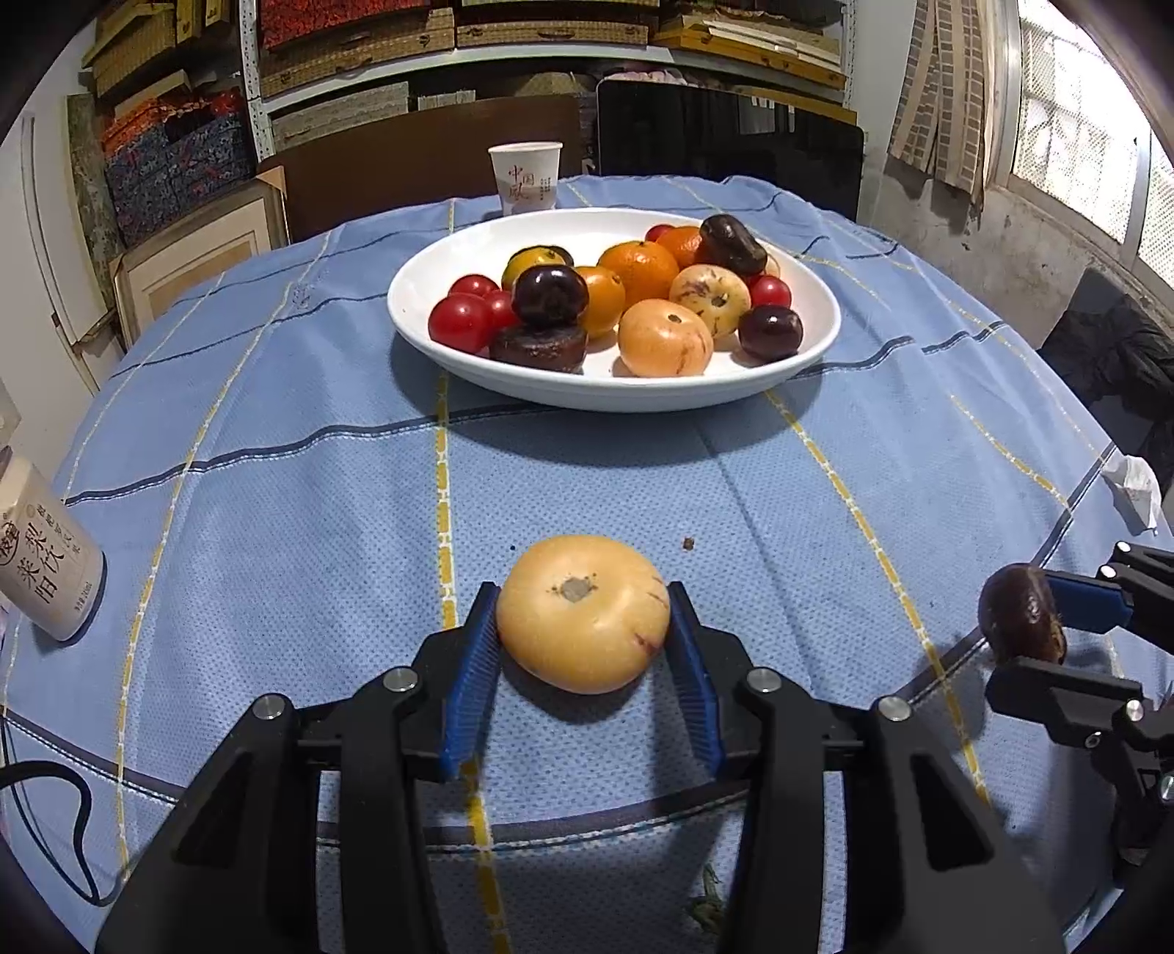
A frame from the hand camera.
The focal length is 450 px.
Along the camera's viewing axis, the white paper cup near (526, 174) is 350 mm out.
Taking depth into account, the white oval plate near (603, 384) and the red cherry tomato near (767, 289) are 144 mm apart.
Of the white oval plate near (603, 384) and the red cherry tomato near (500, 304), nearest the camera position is the white oval plate.
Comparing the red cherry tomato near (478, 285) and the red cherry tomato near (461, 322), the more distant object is the red cherry tomato near (478, 285).
